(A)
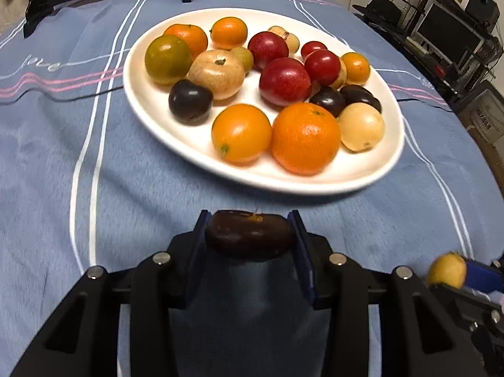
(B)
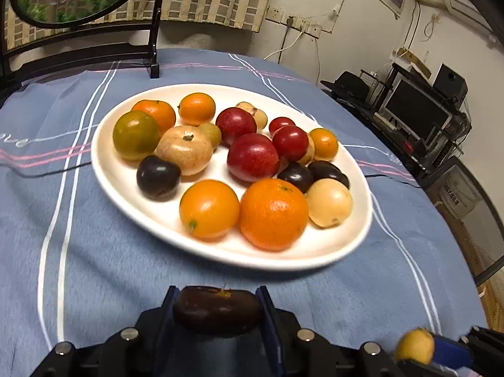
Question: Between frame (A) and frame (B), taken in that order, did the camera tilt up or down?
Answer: up

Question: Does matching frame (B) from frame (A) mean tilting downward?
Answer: no

